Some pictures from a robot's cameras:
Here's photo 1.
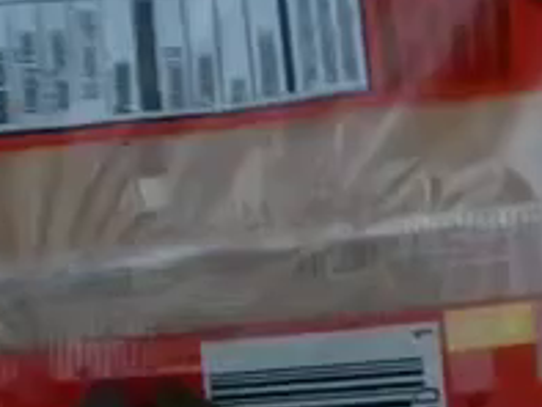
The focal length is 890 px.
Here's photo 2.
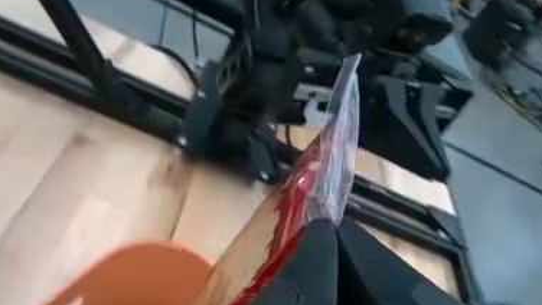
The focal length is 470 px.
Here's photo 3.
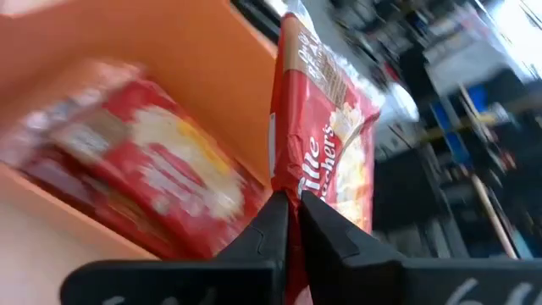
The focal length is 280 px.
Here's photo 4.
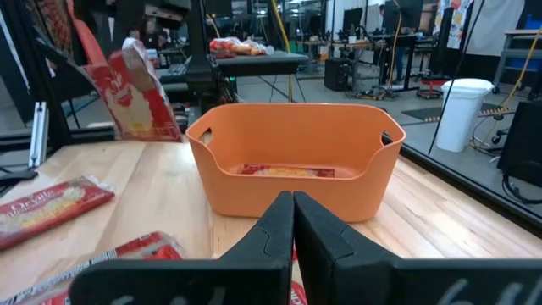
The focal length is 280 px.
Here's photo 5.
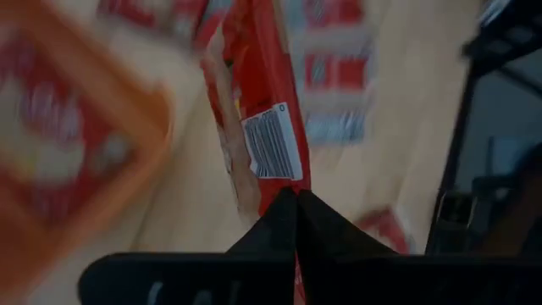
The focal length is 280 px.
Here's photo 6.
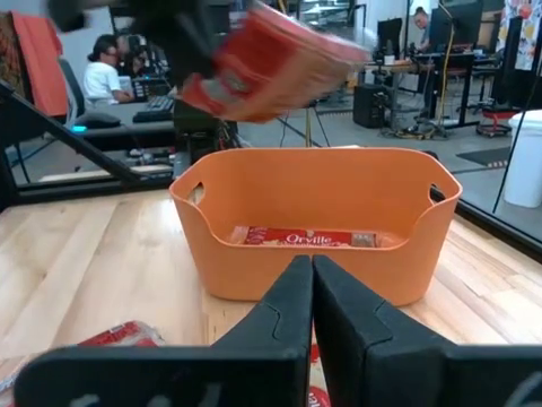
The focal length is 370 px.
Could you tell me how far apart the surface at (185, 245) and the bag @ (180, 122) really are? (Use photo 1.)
1.5 centimetres

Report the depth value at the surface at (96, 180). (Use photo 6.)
71.5 centimetres

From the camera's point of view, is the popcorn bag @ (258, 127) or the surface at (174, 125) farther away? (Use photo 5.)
the surface at (174, 125)

